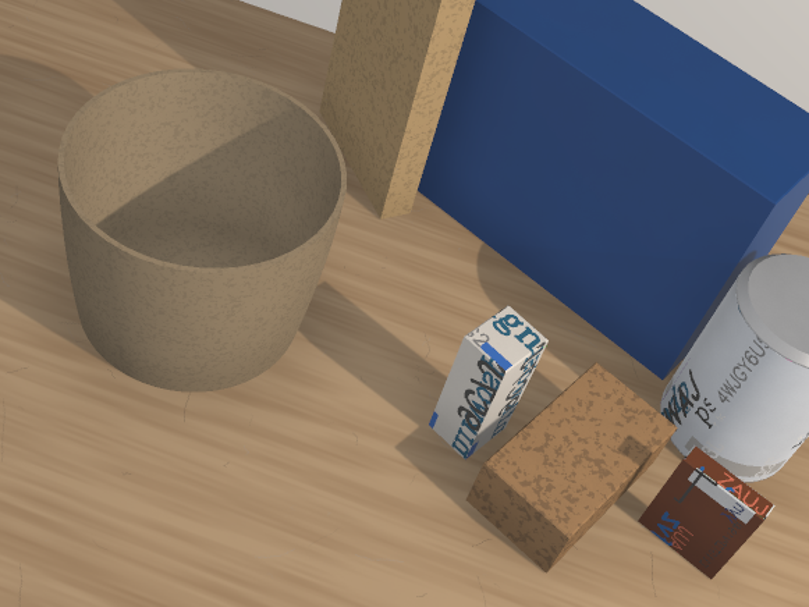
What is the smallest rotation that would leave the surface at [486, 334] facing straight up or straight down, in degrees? about 0 degrees
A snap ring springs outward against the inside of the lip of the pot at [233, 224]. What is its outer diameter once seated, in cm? about 13cm
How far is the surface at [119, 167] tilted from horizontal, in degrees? about 85 degrees
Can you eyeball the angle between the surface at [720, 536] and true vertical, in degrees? about 0 degrees
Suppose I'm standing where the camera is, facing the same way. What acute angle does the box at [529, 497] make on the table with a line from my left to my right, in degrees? about 48 degrees
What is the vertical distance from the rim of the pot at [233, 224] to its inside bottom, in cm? about 10cm
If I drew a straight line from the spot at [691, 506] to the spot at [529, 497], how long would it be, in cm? about 8cm
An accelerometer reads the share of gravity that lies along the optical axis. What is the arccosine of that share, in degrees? about 41 degrees
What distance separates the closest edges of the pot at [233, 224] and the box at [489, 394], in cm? about 8cm
